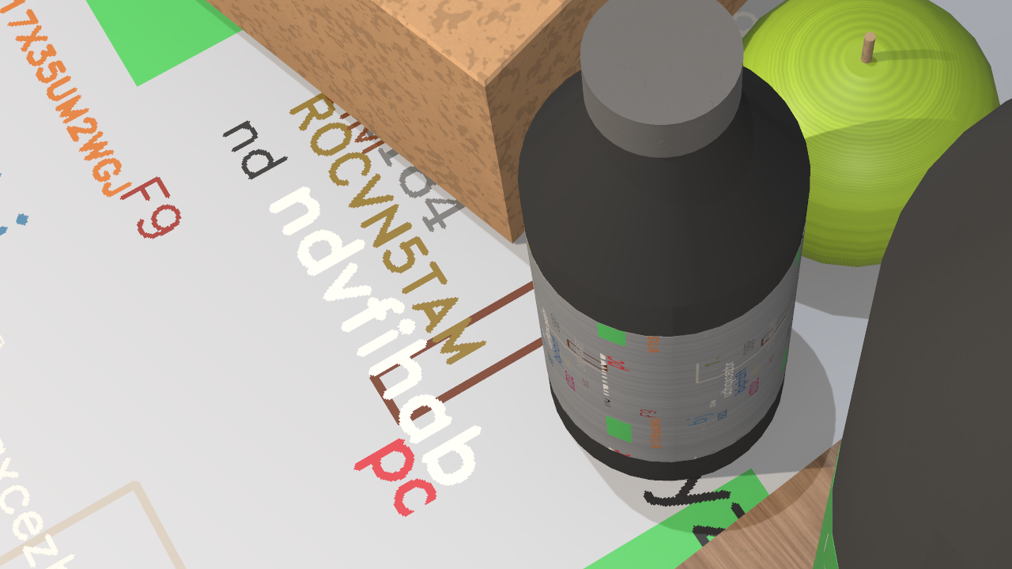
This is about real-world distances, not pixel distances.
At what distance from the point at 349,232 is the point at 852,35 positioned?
145 mm

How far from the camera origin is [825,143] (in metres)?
0.48

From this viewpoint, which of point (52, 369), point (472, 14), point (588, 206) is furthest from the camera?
point (52, 369)

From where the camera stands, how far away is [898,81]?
0.48m

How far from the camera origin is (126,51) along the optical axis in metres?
0.57

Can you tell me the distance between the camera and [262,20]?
0.55 metres

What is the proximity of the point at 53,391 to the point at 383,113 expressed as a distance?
0.11 m

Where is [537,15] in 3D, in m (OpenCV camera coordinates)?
(0.007, -0.061, 0.466)

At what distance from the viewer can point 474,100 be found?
0.47 meters

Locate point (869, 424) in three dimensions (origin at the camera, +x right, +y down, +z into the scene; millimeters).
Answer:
(50, 19, 280)

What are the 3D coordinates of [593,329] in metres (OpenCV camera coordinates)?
(0.018, 0.009, 0.430)

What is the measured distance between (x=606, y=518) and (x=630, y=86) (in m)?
0.16

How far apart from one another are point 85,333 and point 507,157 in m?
0.13

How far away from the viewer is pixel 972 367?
0.822 ft

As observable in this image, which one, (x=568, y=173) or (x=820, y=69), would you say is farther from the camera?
(x=820, y=69)

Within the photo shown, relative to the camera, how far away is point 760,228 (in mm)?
404

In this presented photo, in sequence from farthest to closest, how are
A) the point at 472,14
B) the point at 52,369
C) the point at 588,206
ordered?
the point at 52,369, the point at 472,14, the point at 588,206

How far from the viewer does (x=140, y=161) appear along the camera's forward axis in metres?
0.56

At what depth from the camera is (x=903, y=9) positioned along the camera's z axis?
19.22 inches

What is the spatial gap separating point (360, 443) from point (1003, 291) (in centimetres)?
29.4

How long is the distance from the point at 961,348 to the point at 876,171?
0.23 meters

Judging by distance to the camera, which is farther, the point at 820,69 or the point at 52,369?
the point at 52,369

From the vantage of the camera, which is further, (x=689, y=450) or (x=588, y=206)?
(x=689, y=450)
